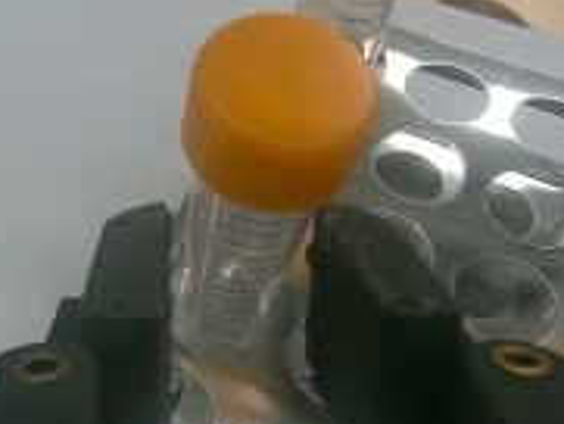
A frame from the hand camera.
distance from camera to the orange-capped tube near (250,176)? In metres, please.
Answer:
0.07 m
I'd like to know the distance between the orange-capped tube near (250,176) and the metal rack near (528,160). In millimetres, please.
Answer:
94 mm
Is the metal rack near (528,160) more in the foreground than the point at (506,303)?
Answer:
no
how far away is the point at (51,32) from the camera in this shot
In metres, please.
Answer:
0.26 m
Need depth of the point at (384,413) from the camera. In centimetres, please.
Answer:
8 cm
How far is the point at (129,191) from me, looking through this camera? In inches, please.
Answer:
9 in
